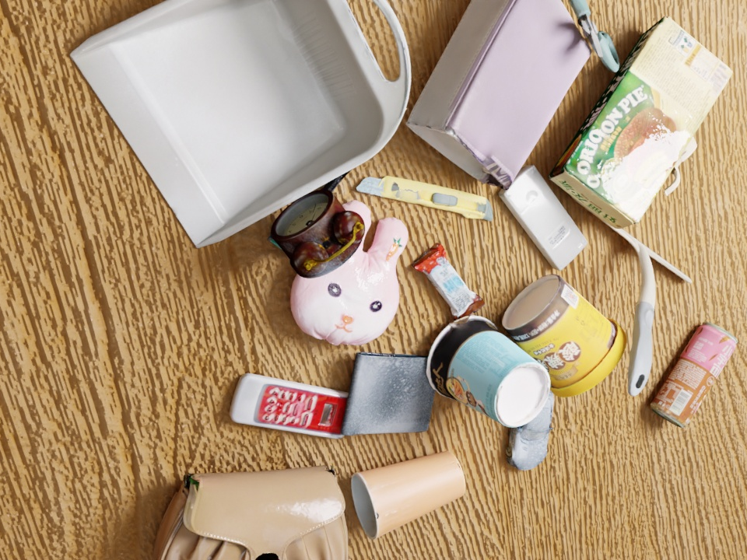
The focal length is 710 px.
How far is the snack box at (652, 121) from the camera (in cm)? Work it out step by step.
Edge pixels: (699, 42), (583, 207)
True size: about 24.6 cm
Size in the image = sqrt((699 - 583)^2 + (207 - 42)^2) = 202 px
Depth = focal length * true size / size in the image = 710 * 24.6 / 202 = 86.5 cm
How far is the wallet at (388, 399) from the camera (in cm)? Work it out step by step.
Edge pixels: (348, 394), (434, 393)
True size: about 10.2 cm
Size in the image = sqrt((434 - 348)^2 + (394 - 393)^2) = 86 px
Depth = focal length * true size / size in the image = 710 * 10.2 / 86 = 84.2 cm
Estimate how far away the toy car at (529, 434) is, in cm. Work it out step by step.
Edge pixels: (548, 393), (539, 464)
True size: about 9.3 cm
Size in the image = sqrt((548 - 539)^2 + (464 - 393)^2) = 72 px
Depth = focal length * true size / size in the image = 710 * 9.3 / 72 = 91.7 cm
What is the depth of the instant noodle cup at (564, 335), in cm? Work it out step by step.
Edge pixels: (528, 285), (602, 380)
True size: about 14.9 cm
Size in the image = sqrt((602 - 528)^2 + (380 - 285)^2) = 120 px
Depth = focal length * true size / size in the image = 710 * 14.9 / 120 = 88.2 cm
